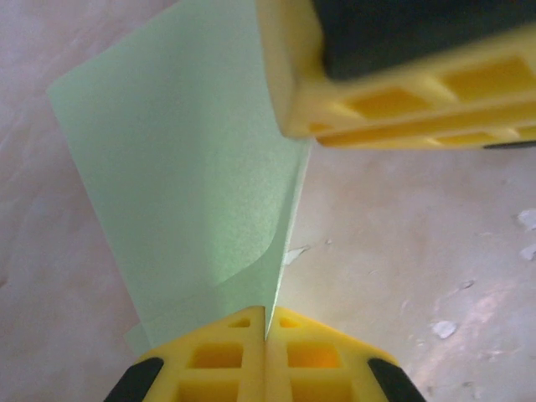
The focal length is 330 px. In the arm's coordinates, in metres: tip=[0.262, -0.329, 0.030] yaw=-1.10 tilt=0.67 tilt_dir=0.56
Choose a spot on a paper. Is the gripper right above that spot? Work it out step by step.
Paper: at (190, 172)
Where the gripper would land: (268, 316)
Error right in the picture: about -0.029 m
Error up in the picture: about 0.051 m
Picture right, in the arm's axes = (cos(yaw), sin(yaw)) = (cos(-1.10), sin(-1.10)) = (0.454, -0.891)
Picture up, in the arm's axes = (-sin(yaw), cos(yaw)) = (0.891, 0.454)
Move = error right * picture right + error up * picture up = -0.029 * (0.454, -0.891) + 0.051 * (0.891, 0.454) = (0.032, 0.049) m
Goal = tip + move = (0.262, -0.329) + (0.032, 0.049) = (0.294, -0.280) m
Distance to move = sqrt(0.032^2 + 0.049^2) = 0.059 m
Lined up (within 0.02 m)? 0.059 >= 0.02, so no
